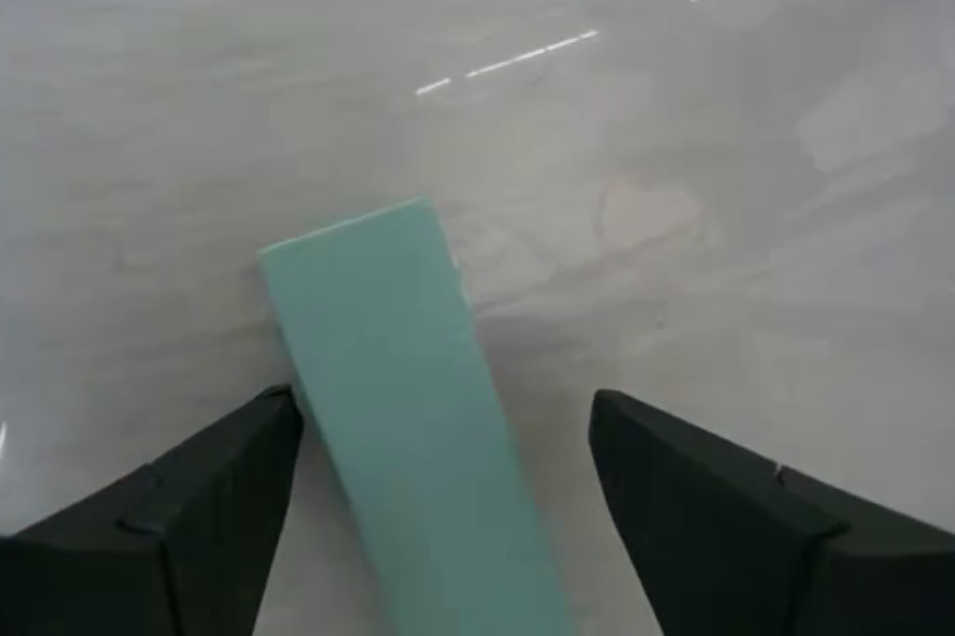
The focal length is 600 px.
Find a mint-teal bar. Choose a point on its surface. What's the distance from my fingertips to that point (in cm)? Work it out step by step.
Where the fingertips would meet: pixel (447, 413), depth ~ 11.0 cm
Mint-teal bar: pixel (364, 279), depth ~ 9.5 cm
Ahead = object depth - fingertip depth = 9.5 - 11.0 = -1.5 cm
Right of the fingertips ~ -1.5 cm
Down from the fingertips ~ -2.4 cm
Straight-line distance = sqrt(ahead**2 + right**2 + down**2) = sqrt((-1.5)**2 + (-1.5)**2 + (-2.4)**2) = 3.2 cm
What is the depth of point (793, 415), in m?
0.120
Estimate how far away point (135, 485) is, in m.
0.069
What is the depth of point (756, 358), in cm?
11.8
